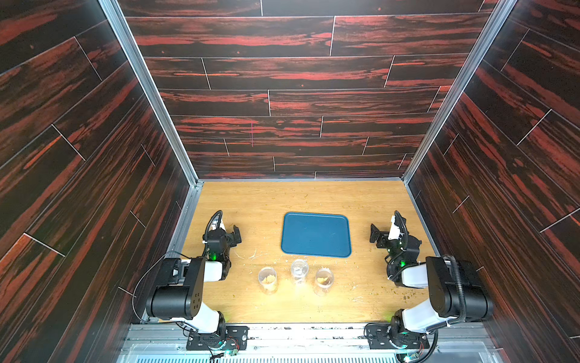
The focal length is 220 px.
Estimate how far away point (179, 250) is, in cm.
98.1
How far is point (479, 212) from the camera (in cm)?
77.2
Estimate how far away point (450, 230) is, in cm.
92.2
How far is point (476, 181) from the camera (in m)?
0.784
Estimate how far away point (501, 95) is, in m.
0.694
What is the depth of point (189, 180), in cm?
122.4
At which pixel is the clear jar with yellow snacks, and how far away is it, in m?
(267, 275), 0.817 m
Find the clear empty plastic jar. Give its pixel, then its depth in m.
(299, 267), 0.866 m
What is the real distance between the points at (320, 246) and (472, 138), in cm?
69.0
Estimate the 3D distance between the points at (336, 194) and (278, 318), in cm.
65.5
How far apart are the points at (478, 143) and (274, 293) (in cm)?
91.0
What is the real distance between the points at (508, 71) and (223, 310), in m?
1.219
